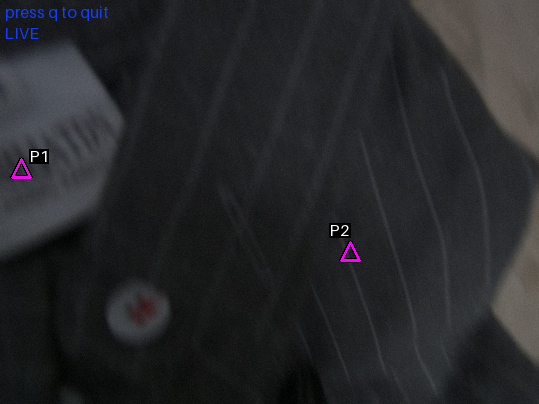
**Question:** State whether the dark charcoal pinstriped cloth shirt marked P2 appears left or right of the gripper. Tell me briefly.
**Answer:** Going by the photo, right.

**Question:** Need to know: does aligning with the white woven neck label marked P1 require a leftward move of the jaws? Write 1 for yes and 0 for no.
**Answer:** 1

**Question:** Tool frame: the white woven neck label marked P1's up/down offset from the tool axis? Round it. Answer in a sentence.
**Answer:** That's 3 inches up, gripper frame.

